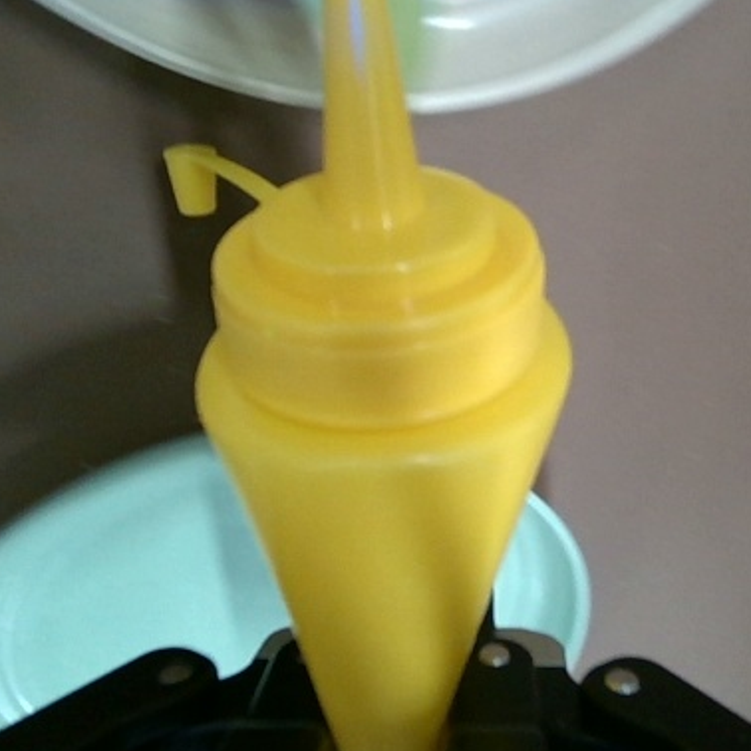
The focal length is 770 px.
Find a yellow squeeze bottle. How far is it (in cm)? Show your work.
Pixel: (382, 384)
Endpoints: (208, 434), (545, 298)
Size in pixels = √((545 - 208)² + (434 - 298)²) = 363 px
Physical size ≈ 5.5 cm
Depth = focal length · physical size / size in pixels = 770 · 5.5 / 363 = 11.7 cm
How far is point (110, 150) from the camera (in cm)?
16.7
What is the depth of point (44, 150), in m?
0.163
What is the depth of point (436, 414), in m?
0.109
